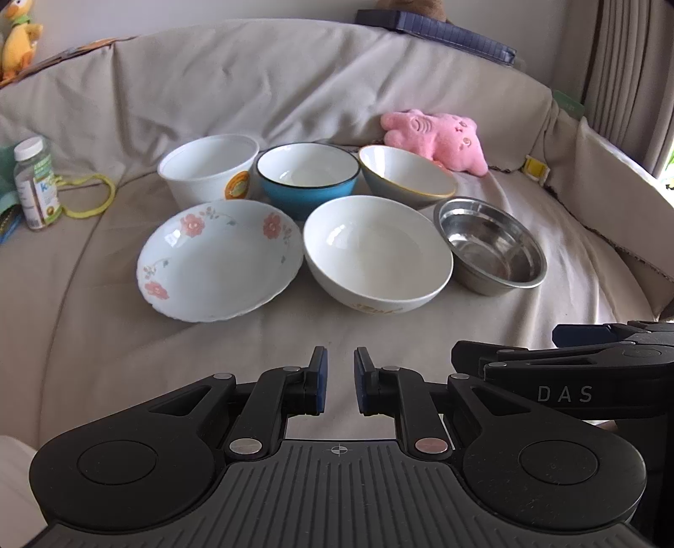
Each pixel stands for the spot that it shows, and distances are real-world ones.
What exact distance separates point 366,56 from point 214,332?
57.8 centimetres

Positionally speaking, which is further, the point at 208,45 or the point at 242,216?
the point at 208,45

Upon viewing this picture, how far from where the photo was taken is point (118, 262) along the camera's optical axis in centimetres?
35.3

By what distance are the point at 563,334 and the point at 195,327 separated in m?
0.339

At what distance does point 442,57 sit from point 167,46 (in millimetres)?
582

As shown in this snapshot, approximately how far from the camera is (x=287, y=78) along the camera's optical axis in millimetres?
521

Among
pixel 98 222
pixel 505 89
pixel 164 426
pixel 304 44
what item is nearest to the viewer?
pixel 164 426

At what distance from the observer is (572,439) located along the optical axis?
0.168ft

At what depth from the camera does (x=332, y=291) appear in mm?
292

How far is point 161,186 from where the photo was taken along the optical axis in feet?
1.553

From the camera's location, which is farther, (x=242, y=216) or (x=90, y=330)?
(x=242, y=216)

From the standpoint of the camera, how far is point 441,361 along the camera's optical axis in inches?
12.01

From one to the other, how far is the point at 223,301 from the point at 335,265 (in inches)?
4.97

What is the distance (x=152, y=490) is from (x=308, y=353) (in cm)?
25.7

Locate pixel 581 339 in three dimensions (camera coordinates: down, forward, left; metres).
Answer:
(0.046, 0.177, -0.179)

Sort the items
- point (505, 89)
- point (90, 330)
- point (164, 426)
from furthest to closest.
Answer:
point (505, 89)
point (90, 330)
point (164, 426)

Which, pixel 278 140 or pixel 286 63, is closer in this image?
pixel 286 63

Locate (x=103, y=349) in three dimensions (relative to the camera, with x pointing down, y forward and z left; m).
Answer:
(0.078, 0.266, 0.255)

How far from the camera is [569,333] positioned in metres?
0.189

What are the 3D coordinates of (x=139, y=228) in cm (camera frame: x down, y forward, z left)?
(-7.3, 39.8, 29.5)

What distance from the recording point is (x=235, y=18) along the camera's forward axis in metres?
0.556

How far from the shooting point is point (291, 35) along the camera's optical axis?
1.532 ft

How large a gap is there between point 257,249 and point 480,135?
0.648 metres
